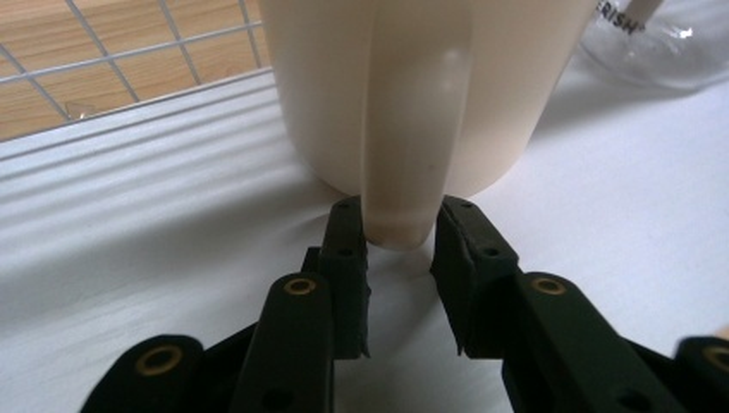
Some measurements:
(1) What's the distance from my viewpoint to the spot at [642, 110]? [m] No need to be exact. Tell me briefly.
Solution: 0.15 meters from the camera.
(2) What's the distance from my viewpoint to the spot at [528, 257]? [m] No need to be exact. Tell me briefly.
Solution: 0.12 meters from the camera.
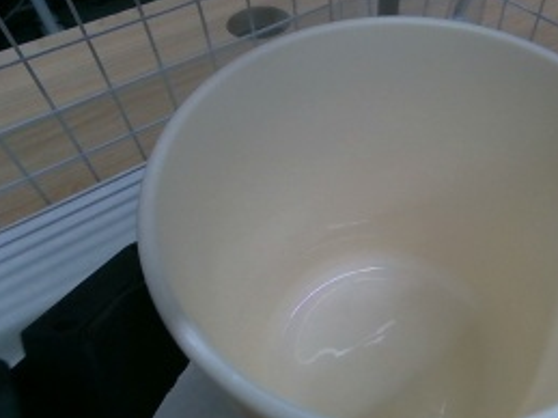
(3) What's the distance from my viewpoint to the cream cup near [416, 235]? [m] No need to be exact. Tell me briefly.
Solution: 0.15 meters from the camera.
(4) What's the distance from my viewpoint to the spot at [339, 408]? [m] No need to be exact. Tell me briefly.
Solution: 0.12 meters from the camera.
